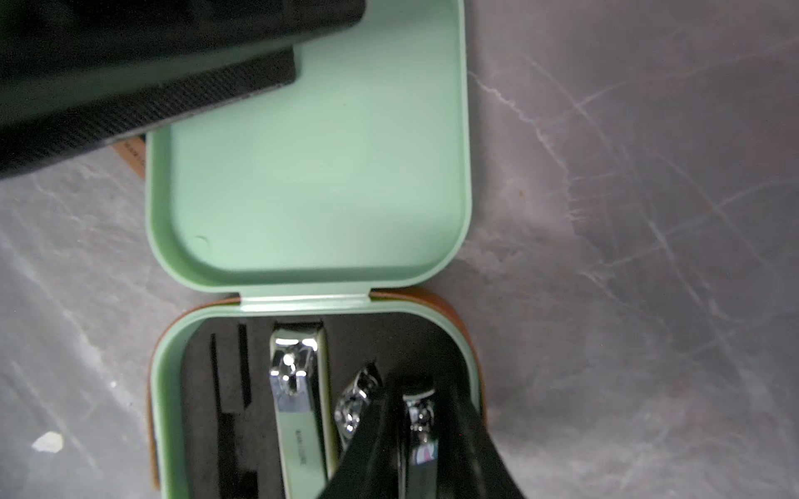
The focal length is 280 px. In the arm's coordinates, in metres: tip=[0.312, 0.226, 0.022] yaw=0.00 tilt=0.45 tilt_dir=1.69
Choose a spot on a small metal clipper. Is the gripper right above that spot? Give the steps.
Small metal clipper: pixel (419, 414)
Going straight down, the gripper lands at: (407, 405)
Gap right in the image ≈ 0.004 m
Gap up in the image ≈ 0.001 m
Image right, in the arm's axes = (cos(yaw), sin(yaw)) = (cos(0.00), sin(0.00)) = (1.000, 0.000)
Image up, in the arm's axes = (-sin(yaw), cos(yaw)) = (0.000, 1.000)
Move = gap right * image right + gap up * image up = 0.004 * (1.000, 0.000) + 0.001 * (0.000, 1.000) = (0.004, 0.001) m
Goal = tip + move = (0.312, 0.226) + (0.004, 0.001) = (0.316, 0.227) m
Distance to move = sqrt(0.004^2 + 0.001^2) = 0.004 m
Lined up (within 0.02 m)? 0.004 < 0.02, so yes
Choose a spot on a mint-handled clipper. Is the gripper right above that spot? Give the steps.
Mint-handled clipper: pixel (299, 410)
Going straight down, the gripper lands at: (407, 405)
Gap right in the image ≈ -0.039 m
Gap up in the image ≈ -0.003 m
Image right, in the arm's axes = (cos(yaw), sin(yaw)) = (cos(0.00), sin(0.00)) = (1.000, 0.000)
Image up, in the arm's axes = (-sin(yaw), cos(yaw)) = (0.000, 1.000)
Move = gap right * image right + gap up * image up = -0.039 * (1.000, 0.000) + (-0.003) * (0.000, 1.000) = (-0.039, -0.003) m
Goal = tip + move = (0.312, 0.226) + (-0.039, -0.003) = (0.273, 0.223) m
Distance to move = sqrt((-0.039)^2 + (-0.003)^2) = 0.039 m
Lined up (within 0.02 m)? 0.039 >= 0.02, so no
